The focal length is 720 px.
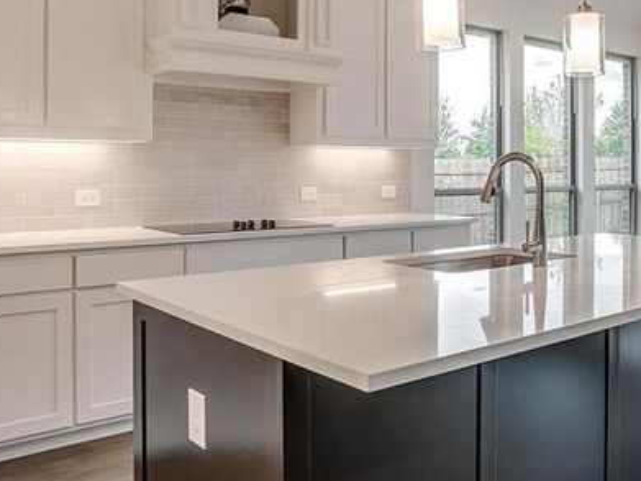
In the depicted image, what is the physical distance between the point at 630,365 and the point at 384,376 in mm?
1349

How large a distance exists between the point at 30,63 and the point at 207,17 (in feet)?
2.73

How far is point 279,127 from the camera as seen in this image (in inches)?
181

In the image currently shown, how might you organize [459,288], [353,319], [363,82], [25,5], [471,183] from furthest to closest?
[471,183]
[363,82]
[25,5]
[459,288]
[353,319]

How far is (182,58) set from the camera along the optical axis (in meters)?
3.56

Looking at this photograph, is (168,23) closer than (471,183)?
Yes

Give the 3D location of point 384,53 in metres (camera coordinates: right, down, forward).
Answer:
(0.43, -1.23, 4.61)

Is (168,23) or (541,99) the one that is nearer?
(168,23)

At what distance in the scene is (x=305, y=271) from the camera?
8.01ft

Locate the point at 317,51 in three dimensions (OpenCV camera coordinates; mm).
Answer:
(-10, -1061, 3986)

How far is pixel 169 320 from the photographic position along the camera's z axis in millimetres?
2071

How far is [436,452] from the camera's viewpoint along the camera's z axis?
1835 millimetres

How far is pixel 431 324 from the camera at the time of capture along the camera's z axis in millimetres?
1651

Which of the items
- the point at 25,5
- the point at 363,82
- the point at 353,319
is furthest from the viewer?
the point at 363,82

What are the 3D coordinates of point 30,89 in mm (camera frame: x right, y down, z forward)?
(-1319, -706, 3438)

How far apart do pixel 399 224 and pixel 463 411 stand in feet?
8.72

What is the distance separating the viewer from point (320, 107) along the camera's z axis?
4.37 m

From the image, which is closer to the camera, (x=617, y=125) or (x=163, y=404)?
(x=163, y=404)

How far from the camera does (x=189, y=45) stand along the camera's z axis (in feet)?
11.7

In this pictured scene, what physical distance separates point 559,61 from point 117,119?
4258 millimetres

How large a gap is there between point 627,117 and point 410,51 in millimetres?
3457

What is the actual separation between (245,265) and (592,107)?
4.23 m

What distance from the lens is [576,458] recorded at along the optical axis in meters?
2.16
